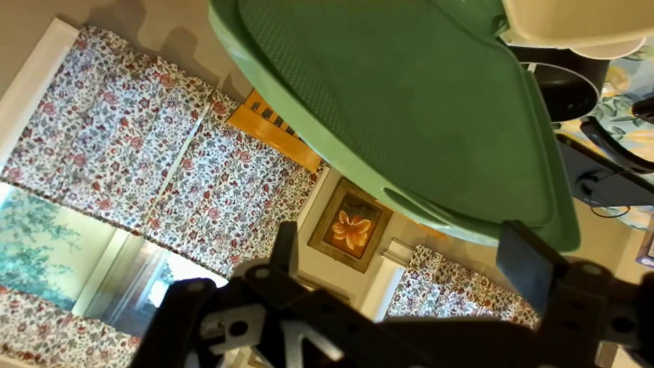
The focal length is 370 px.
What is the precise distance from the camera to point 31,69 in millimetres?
1497

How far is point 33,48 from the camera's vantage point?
1.50m

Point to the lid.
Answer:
(409, 102)

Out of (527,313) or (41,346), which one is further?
(527,313)

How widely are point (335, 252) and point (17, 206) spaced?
4.539 ft

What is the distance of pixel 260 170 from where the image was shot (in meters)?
1.75

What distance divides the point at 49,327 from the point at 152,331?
1.75 m

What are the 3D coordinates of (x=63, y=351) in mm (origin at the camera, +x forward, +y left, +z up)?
(1429, 1016, -629)

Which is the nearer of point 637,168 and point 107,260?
point 637,168

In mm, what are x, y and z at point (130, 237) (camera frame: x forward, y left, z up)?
(1700, 906, -229)

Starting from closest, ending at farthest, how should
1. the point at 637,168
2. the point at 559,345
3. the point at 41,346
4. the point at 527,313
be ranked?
the point at 559,345 → the point at 637,168 → the point at 41,346 → the point at 527,313

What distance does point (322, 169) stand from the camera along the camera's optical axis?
5.922 feet

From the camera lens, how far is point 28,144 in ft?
4.92

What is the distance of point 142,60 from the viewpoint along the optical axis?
5.332 feet

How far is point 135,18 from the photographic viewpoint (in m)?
1.61

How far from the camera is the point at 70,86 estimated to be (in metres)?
1.54

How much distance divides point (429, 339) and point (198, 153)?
1725 millimetres

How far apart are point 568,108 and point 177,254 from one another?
1.54 metres
